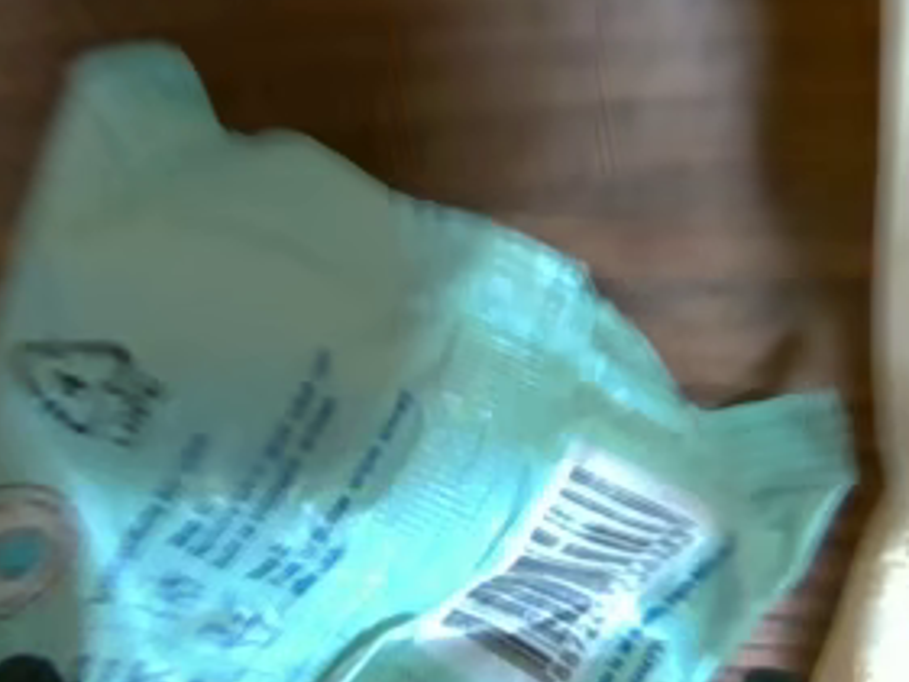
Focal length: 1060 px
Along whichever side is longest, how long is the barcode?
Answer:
Around 0.026 meters.
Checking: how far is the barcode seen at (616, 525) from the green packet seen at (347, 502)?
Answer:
Around 0.028 meters.
